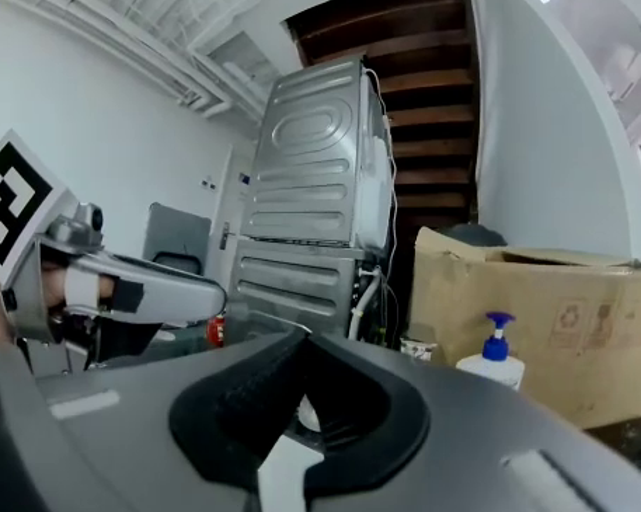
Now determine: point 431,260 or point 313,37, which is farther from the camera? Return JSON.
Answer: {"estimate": "point 313,37"}
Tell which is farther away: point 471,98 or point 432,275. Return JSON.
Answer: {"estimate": "point 471,98"}
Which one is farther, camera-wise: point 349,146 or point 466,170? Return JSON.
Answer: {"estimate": "point 466,170"}
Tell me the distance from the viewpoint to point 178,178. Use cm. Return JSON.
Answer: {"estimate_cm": 177.4}
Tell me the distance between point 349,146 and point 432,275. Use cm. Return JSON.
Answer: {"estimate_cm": 51.2}
